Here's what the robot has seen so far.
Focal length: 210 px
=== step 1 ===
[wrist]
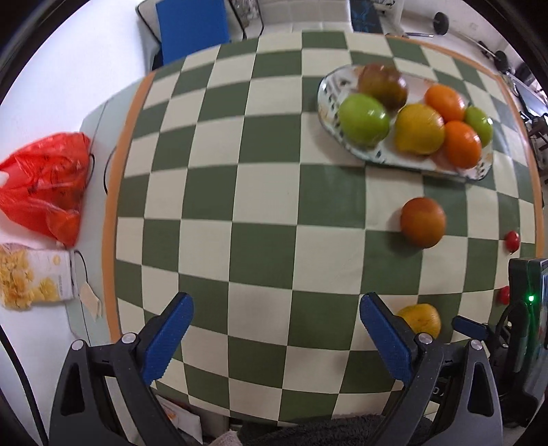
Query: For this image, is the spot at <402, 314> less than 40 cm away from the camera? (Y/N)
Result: Y.
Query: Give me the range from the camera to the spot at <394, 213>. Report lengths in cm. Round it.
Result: 22
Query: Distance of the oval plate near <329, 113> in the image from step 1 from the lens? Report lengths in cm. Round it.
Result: 22
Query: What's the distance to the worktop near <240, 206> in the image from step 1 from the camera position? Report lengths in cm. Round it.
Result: 26
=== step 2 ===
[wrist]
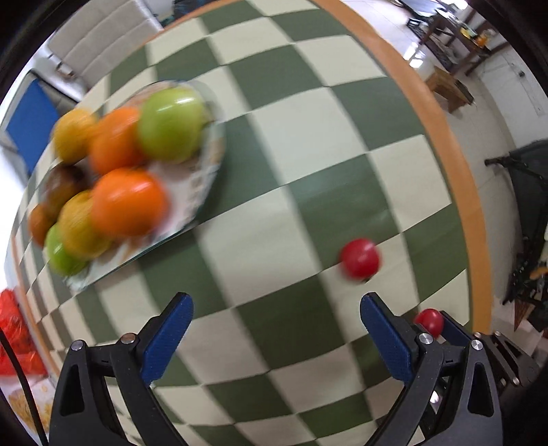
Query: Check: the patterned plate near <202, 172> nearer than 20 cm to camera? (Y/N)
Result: Y.
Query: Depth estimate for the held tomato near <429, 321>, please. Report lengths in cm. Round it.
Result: 12
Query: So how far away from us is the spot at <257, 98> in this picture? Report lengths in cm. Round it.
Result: 17
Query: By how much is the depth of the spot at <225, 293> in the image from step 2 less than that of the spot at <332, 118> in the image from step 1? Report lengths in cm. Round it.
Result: 5
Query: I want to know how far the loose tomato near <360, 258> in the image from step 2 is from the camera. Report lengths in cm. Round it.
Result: 14
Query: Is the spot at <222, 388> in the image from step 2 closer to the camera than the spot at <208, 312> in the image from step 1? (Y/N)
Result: Y.
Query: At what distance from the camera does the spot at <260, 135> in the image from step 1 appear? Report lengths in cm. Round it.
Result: 26
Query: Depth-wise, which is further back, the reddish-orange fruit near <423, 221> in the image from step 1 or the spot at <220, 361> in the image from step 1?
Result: spot at <220, 361> in the image from step 1
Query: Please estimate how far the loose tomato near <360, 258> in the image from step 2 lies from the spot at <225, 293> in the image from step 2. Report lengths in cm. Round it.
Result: 11
